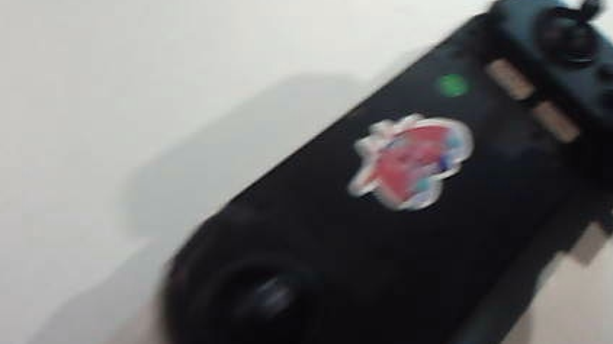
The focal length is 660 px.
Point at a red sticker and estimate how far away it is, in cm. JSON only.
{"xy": [414, 158], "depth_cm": 23.6}
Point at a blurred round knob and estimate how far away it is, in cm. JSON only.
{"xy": [268, 302], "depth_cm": 18.3}
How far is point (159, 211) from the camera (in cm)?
22.2
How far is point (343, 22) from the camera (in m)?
0.29
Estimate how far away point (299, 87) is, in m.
0.26
